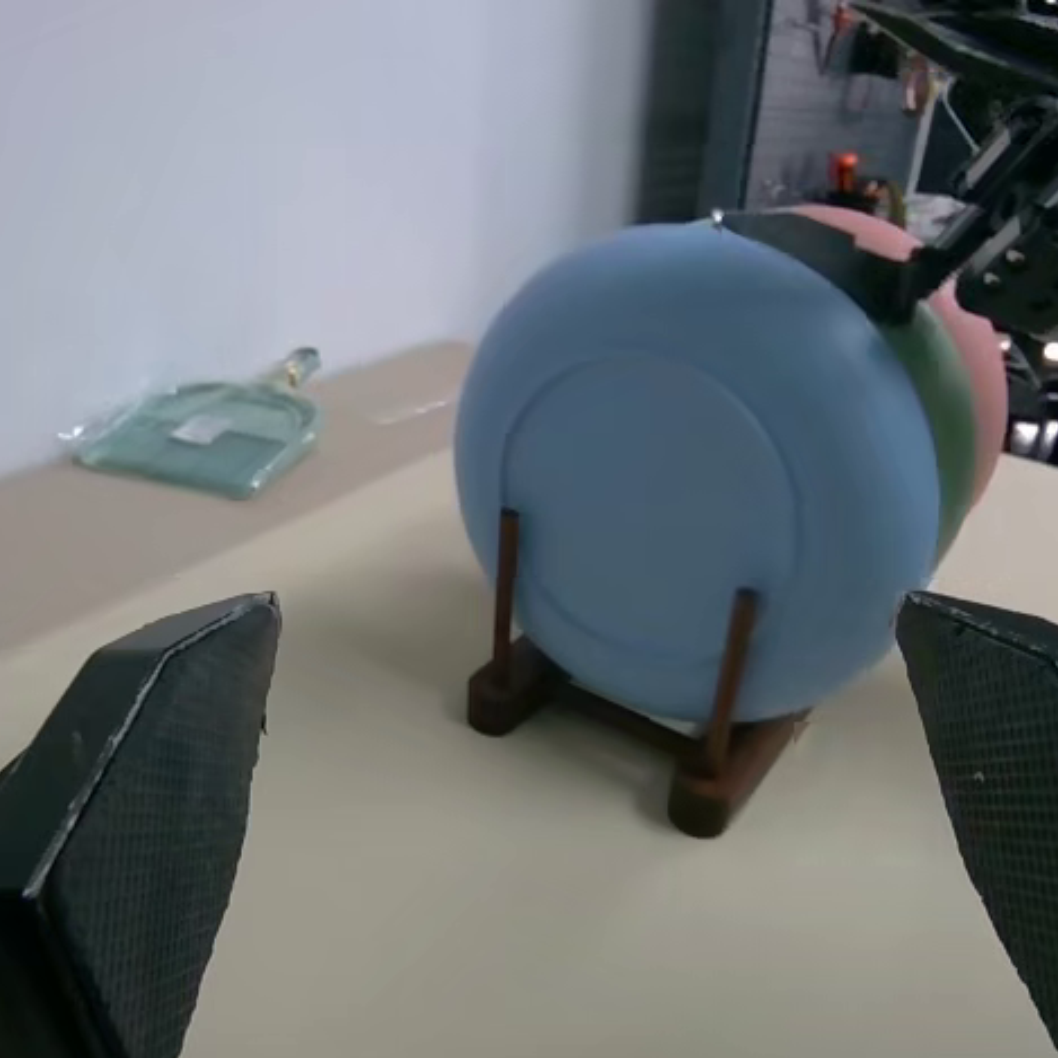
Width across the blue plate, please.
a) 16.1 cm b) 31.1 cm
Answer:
a
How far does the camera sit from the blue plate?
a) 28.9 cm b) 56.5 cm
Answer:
a
